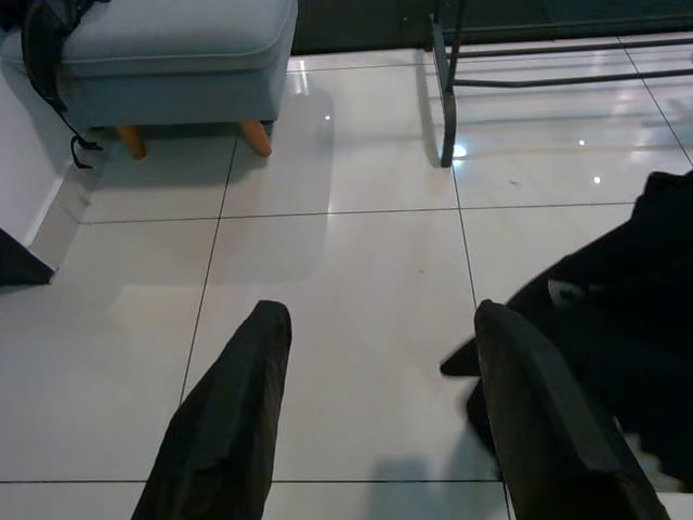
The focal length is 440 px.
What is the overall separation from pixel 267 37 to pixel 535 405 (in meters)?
0.87

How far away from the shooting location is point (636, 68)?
3.769 feet

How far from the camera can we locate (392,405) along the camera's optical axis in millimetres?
712

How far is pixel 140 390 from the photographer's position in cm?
75.8

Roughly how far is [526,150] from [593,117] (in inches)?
8.20

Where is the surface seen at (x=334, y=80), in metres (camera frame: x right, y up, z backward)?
(-0.035, 0.492, -1.230)

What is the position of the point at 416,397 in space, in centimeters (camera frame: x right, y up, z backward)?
(11.4, -23.0, -71.8)

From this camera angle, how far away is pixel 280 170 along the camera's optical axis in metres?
1.04

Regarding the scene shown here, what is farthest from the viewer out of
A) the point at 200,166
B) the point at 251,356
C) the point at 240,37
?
the point at 200,166

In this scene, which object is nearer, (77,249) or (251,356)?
(251,356)

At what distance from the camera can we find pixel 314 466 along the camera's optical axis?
2.181 feet

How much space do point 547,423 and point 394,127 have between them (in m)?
1.10

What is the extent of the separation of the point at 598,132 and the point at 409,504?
3.019ft

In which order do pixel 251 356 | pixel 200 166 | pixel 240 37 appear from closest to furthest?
pixel 251 356, pixel 240 37, pixel 200 166

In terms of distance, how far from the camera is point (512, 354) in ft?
0.27

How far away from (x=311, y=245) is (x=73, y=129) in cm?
56.5

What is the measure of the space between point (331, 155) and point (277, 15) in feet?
1.05

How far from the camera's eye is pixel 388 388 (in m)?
0.73

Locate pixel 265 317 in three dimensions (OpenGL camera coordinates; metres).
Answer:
(-0.017, -0.013, -0.092)

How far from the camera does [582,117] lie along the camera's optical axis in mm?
1070

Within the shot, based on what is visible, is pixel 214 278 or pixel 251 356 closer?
pixel 251 356

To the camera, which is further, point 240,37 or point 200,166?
point 200,166

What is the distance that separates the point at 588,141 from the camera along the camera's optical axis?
102.2 centimetres
